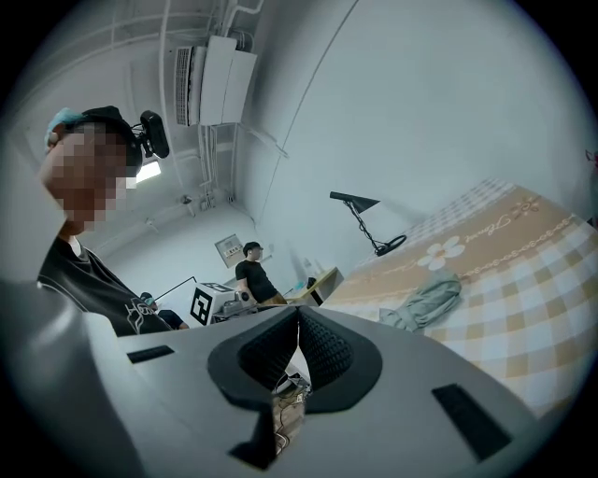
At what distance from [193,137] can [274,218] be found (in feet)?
6.055

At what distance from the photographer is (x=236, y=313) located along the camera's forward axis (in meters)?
0.208

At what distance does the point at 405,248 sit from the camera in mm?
620

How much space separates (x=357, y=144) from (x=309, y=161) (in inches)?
20.40

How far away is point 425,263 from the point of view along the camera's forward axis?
392mm

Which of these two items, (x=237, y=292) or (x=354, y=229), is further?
(x=354, y=229)

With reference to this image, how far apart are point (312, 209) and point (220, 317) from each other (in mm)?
1475

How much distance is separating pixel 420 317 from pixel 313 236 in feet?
5.101

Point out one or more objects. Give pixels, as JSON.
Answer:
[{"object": "person", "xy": [249, 274]}, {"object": "umbrella", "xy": [425, 303]}]

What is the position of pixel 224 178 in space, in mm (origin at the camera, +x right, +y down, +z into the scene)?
(-1478, -1181, 2530)

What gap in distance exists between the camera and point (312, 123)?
3.485 ft

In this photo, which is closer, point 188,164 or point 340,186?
point 340,186

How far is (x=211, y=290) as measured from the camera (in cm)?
19.8

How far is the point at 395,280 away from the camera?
0.459 m

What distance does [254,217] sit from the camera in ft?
9.351

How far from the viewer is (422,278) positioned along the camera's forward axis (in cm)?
34.5

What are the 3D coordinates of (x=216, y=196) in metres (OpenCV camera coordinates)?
(-1.747, -0.874, 2.700)

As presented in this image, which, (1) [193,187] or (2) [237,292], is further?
(1) [193,187]
